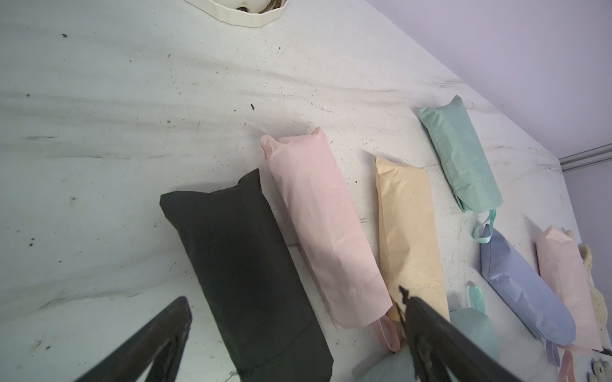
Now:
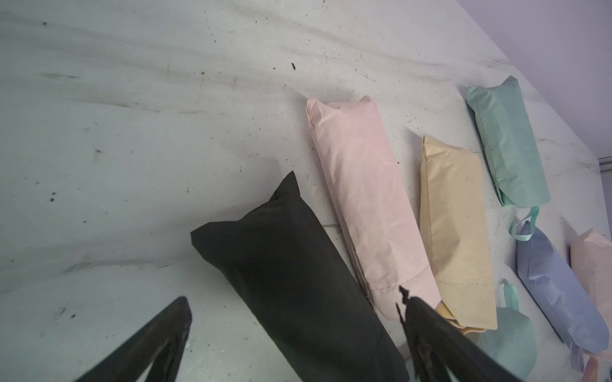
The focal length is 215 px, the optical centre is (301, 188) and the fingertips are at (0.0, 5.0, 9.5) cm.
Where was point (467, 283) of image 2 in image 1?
[419, 287]
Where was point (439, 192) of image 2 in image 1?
[391, 206]
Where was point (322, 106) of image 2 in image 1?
[273, 142]
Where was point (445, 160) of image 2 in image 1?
[394, 177]
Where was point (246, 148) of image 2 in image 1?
[209, 183]
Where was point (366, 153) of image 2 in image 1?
[314, 180]
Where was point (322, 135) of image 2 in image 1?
[274, 167]
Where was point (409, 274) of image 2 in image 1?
[359, 283]
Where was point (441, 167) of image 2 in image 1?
[391, 184]
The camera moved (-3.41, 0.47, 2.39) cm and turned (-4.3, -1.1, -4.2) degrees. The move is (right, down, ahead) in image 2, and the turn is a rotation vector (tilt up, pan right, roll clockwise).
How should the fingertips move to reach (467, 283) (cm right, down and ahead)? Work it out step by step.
Match in image 1: (419, 287)
Lens distortion: small
Corrected for the turn = (419, 287) rotated by (4.3, 1.1, 4.2) degrees = (414, 277)
Shift in x = 414 - 467 = -53 px
Pixels from centre = 414 - 301 = 113 px
Depth = (focal length · move right - pixels from centre · move ahead) / shift = (215 · (-3.41) - 113 · 2.39) / (-53) = (-733.15 - 270.07) / (-53) = -1003.22 / (-53) = 18.9 cm
Right of the camera ≈ 14.7 cm
Down from the camera ≈ 7.8 cm
Offset = (right, down, depth) - fingertips = (14.7, 7.8, 18.9) - (0.0, 5.0, 9.5) = (14.7, 2.8, 9.4) cm
Would closing now pinch that exact spot? no
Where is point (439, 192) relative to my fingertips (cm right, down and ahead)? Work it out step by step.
Match in image 1: (391, 206)
Lens distortion: small
Corrected for the turn = (391, 206) rotated by (4.3, 1.1, 4.2) degrees = (394, 197)
Shift in x = 394 - 439 = -45 px
Pixels from centre = 394 - 301 = 93 px
Depth = (focal length · move right - pixels from centre · move ahead) / shift = (215 · (-3.41) - 93 · 2.39) / (-45) = (-733.15 - 222.27) / (-45) = -955.42 / (-45) = 21.2 cm
Right of the camera = (x - centre x) · depth / focal length = (439 - 301) · 21.2 / 215 = 13.6 cm
Down from the camera = (y - centre y) · depth / focal length = (192 - 188) · 21.2 / 215 = 0.4 cm
Offset = (right, down, depth) - fingertips = (13.6, 0.4, 21.2) - (0.0, 5.0, 9.5) = (13.6, -4.6, 11.7) cm
Would closing now pinch that exact spot? no
